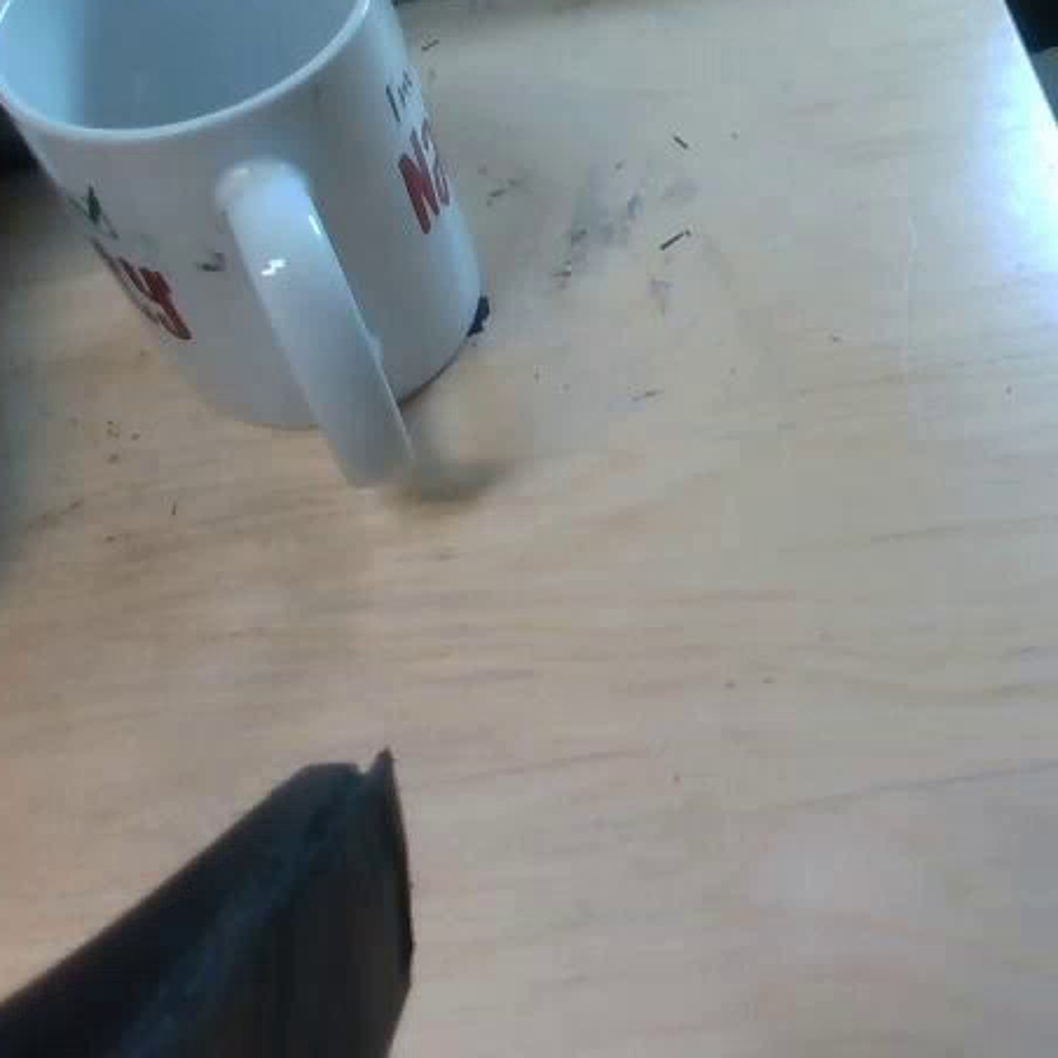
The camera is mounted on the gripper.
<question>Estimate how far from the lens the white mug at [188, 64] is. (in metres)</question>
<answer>0.346 m</answer>
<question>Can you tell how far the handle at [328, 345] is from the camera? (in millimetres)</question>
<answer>279 mm</answer>
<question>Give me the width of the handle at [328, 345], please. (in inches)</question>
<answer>0.7 in</answer>
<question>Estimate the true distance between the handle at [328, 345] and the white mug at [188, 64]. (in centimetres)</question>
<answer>11.4 cm</answer>
